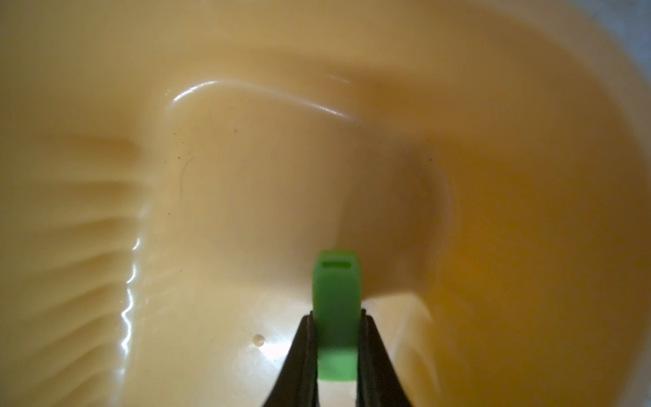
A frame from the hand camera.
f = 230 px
What is the distance between the point at (70,368) and the point at (321,151), measured point to point? (in centimeters) Don't use digits. -> fourteen centimetres
Guess how far the point at (251,168) is from the lens. (in centimeters) Don't use digits. -> ten centimetres
Where along the depth axis is the point at (193,161), counting from the camera? (in centimeters) Don't use digits. -> nine centimetres
Depth to the point at (321,151), please. (in centimeters) Don't use digits. -> ten centimetres
Give the depth of the point at (274,216) relative to the camera. (in centimeters) Don't use digits. -> ten centimetres
The point at (298,85) or the point at (384,322), farther from camera? -> the point at (384,322)
Determine the distance from the point at (298,85) to the point at (193,161). (in centimeters) Don't use digits. -> five centimetres
